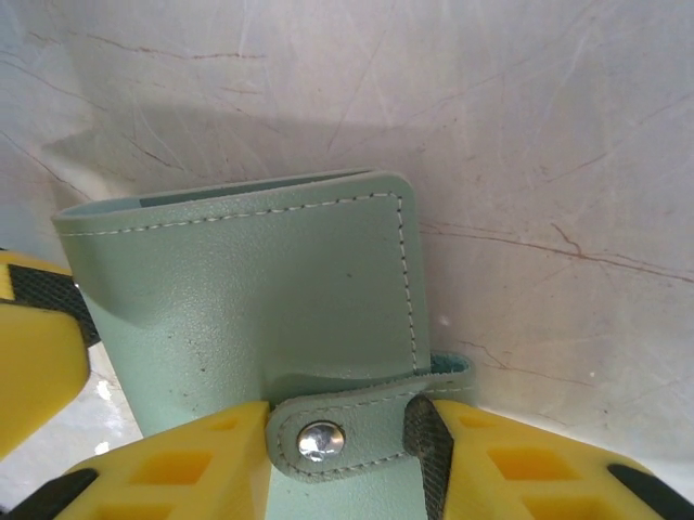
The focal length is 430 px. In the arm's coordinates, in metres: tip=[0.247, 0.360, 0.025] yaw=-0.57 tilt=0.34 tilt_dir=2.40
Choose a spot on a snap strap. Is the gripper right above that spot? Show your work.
Snap strap: at (358, 433)
Where the gripper would land: (348, 422)
Offset right in the image ≈ 0.003 m
Offset up in the image ≈ 0.001 m
Image right, in the arm's axes = (cos(yaw), sin(yaw)) = (cos(-0.57), sin(-0.57)) = (0.842, -0.540)
Image up, in the arm's axes = (-sin(yaw), cos(yaw)) = (0.540, 0.842)
Move = offset right × image right + offset up × image up = 0.003 × (0.842, -0.540) + 0.001 × (0.540, 0.842) = (0.003, -0.001) m
Target = tip + move = (0.247, 0.360) + (0.003, -0.001) = (0.250, 0.359) m
Distance to move = √(0.003² + (-0.001)²) = 0.003 m
Lined up (within 0.02 m)? 0.003 < 0.02, so yes
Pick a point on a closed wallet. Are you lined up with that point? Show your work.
Closed wallet: at (239, 293)
Where the gripper would land: (348, 422)
Offset right in the image ≈ -0.022 m
Offset up in the image ≈ 0.030 m
Image right, in the arm's axes = (cos(yaw), sin(yaw)) = (cos(-0.57), sin(-0.57)) = (0.842, -0.540)
Image up, in the arm's axes = (-sin(yaw), cos(yaw)) = (0.540, 0.842)
Move = offset right × image right + offset up × image up = -0.022 × (0.842, -0.540) + 0.030 × (0.540, 0.842) = (-0.002, 0.037) m
Target = tip + move = (0.247, 0.360) + (-0.002, 0.037) = (0.245, 0.397) m
Distance to move = √((-0.002)² + 0.037²) = 0.037 m
Lined up (within 0.02 m)? 0.037 ≥ 0.02, so no
